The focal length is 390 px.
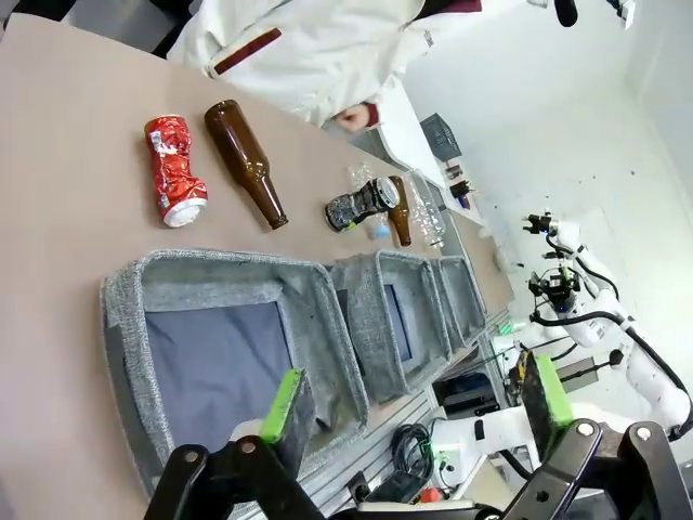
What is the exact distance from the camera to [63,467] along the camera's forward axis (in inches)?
8.70

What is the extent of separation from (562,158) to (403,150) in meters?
2.37

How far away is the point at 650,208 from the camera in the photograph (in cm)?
249.5

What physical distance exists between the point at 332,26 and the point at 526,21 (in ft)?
7.51

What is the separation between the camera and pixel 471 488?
1012mm

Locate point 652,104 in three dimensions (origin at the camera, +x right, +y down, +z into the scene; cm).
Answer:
(250.2, -131.8, 230.7)

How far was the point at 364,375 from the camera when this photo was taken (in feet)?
1.80

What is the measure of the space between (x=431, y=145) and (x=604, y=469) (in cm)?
220.0

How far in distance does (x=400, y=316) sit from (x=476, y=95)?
281.7 centimetres

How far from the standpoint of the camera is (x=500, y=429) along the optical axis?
2.916 feet

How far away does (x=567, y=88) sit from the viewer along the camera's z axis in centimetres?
274.6

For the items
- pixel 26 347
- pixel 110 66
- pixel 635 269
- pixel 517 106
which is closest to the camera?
pixel 26 347

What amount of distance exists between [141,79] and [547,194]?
331.0cm

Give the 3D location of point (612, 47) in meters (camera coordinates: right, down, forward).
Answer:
(2.068, -1.700, 2.203)

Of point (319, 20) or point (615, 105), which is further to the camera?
point (615, 105)

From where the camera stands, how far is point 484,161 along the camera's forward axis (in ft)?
10.94

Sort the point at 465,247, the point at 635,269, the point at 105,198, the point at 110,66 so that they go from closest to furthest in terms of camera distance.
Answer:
1. the point at 105,198
2. the point at 110,66
3. the point at 465,247
4. the point at 635,269

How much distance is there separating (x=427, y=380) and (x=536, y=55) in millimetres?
2867

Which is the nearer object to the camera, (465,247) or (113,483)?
(113,483)

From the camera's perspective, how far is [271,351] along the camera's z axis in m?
0.47

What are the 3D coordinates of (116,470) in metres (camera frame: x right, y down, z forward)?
(-0.194, 0.173, 0.259)

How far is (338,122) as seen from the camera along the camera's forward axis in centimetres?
88.9
